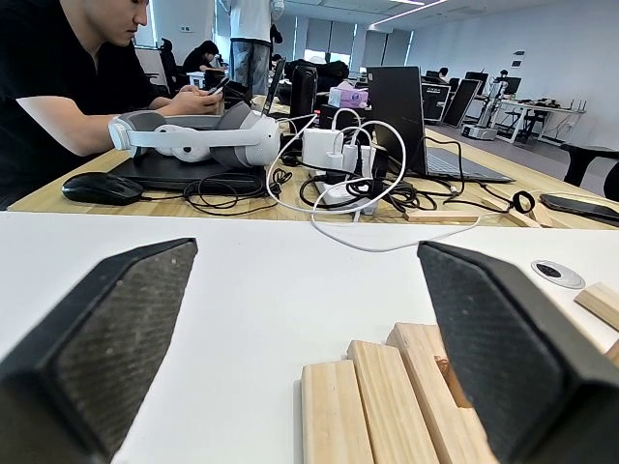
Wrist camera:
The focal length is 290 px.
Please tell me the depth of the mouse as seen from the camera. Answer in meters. 0.407
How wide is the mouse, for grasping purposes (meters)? 0.047
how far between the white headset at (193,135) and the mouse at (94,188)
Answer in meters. 0.164
